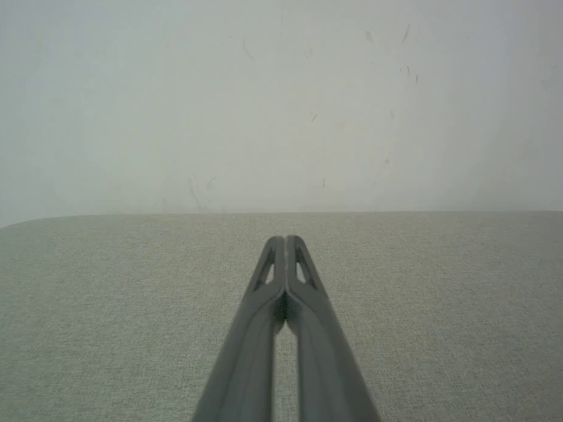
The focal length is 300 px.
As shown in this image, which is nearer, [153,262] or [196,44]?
[153,262]

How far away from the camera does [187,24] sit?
512mm

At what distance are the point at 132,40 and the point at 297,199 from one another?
41.3 centimetres

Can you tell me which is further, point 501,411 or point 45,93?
point 45,93

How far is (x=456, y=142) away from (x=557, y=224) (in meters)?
0.246

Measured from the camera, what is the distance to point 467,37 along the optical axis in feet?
1.729

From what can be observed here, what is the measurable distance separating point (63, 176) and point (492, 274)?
75.2cm

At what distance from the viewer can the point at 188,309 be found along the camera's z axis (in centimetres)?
27.0

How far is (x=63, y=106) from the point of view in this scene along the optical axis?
21.91 inches

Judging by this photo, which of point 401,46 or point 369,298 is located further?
point 401,46

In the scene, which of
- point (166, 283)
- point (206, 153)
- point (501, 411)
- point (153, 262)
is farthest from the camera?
point (206, 153)

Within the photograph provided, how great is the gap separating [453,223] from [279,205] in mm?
345

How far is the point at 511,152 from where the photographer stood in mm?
616

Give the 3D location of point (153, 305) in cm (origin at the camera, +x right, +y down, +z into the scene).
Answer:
(-11.9, 8.7, 27.6)

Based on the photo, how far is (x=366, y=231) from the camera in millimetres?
406

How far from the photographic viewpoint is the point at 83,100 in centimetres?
55.3

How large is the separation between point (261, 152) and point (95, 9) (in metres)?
0.359

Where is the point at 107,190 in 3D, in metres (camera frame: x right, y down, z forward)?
(-0.359, -0.043, 0.626)

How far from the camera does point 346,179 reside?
24.89 inches

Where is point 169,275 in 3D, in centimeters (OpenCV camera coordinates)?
(-11.9, 6.8, 31.6)

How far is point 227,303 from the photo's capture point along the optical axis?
27.5 centimetres

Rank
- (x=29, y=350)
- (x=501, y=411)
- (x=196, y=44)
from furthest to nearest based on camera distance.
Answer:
(x=196, y=44) > (x=29, y=350) > (x=501, y=411)

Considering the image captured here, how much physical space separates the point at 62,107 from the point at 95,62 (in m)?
0.109
